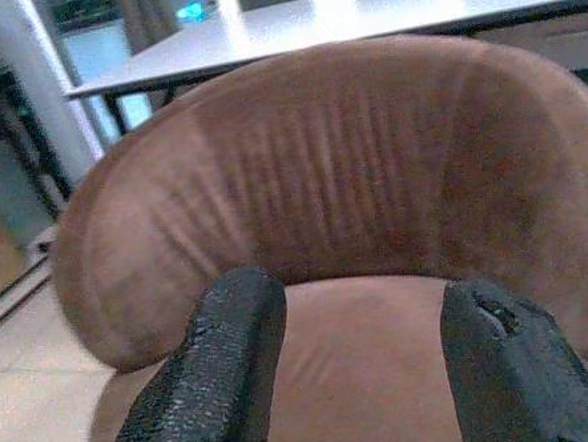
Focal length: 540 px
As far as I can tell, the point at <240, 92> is 93 cm from the camera.
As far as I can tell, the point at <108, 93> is 120 cm from the camera.
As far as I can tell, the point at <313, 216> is 90 cm from the camera.
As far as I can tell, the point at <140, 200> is 87 cm from the camera.
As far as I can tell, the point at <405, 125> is 83 cm from the camera.
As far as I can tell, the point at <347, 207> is 88 cm from the camera.
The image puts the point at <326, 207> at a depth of 89 cm.
